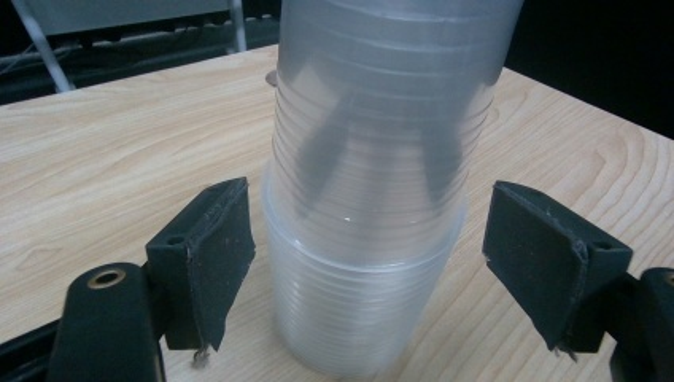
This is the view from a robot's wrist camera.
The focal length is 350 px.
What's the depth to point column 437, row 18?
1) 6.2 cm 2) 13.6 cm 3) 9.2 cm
1
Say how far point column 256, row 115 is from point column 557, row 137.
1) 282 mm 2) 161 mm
1
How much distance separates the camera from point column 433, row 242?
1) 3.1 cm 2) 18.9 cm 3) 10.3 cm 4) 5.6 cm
3
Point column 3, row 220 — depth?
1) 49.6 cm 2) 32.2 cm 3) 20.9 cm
3
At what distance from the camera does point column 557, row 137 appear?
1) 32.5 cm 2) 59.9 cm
1
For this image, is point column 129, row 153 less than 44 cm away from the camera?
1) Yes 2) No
1
